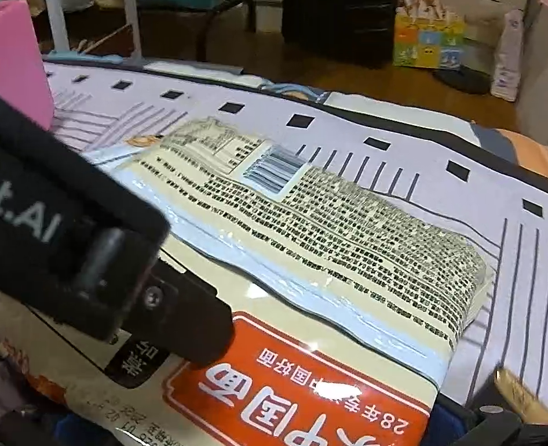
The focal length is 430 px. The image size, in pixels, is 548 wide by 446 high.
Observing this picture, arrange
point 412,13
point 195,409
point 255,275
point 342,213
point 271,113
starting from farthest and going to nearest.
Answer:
1. point 412,13
2. point 271,113
3. point 342,213
4. point 255,275
5. point 195,409

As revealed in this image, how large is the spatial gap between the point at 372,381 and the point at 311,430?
0.022 metres

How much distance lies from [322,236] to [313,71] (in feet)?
4.180

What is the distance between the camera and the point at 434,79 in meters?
1.355

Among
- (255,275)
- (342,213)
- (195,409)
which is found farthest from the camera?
(342,213)

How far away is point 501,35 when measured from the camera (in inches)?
47.60

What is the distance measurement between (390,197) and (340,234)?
0.355 feet

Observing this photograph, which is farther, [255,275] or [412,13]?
[412,13]

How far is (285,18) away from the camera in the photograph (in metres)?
1.327

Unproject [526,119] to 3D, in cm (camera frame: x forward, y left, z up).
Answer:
(115.2, -77.8, 34.6)

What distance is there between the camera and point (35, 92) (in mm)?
260

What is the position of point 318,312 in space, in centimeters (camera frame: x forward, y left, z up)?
(12.6, -1.3, -2.6)

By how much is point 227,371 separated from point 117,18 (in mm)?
1537

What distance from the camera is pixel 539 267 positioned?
210 mm

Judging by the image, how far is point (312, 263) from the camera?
0.452ft

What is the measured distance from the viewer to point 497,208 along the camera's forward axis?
24.3 cm

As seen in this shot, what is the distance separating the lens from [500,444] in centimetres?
6.9

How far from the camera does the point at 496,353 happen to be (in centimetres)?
17.1

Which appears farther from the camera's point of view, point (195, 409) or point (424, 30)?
point (424, 30)

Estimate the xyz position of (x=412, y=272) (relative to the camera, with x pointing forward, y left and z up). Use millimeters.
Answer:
(142, -47, -16)

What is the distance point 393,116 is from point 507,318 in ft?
0.675

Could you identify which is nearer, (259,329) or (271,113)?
(259,329)

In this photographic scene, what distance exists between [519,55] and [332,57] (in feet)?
2.124
